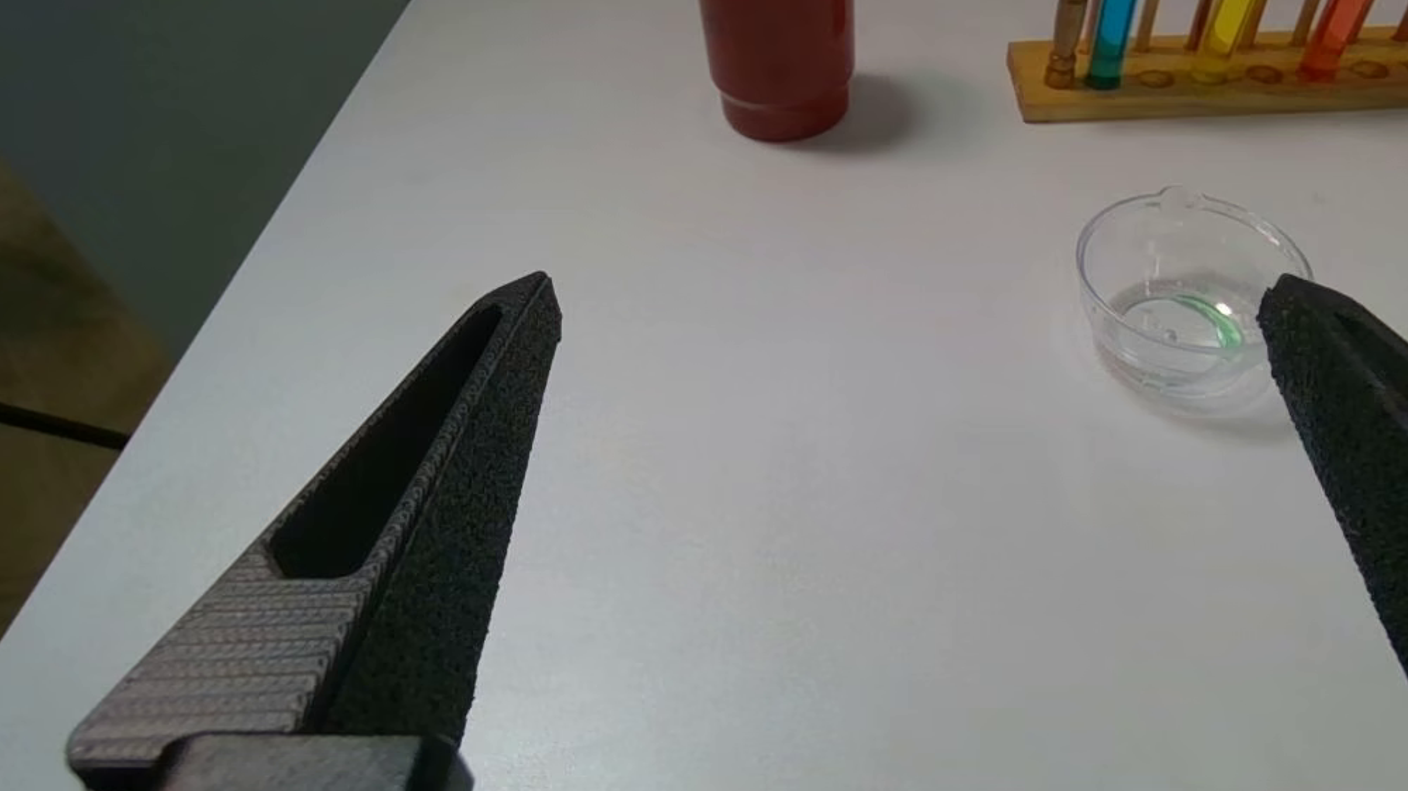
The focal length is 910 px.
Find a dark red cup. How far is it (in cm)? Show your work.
Location: (792, 78)
Opposite edges: (704, 29), (852, 29)
Apparent size = 852 - 704 = 148 px
Actual size ≈ 7.3 cm
Depth = focal length * actual size / apparent size = 910 * 7.3 / 148 = 44.9 cm
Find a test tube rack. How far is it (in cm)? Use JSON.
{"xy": [1404, 71], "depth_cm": 49.1}
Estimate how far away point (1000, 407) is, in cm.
36.0
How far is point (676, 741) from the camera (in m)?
0.278
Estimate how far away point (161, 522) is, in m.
0.341
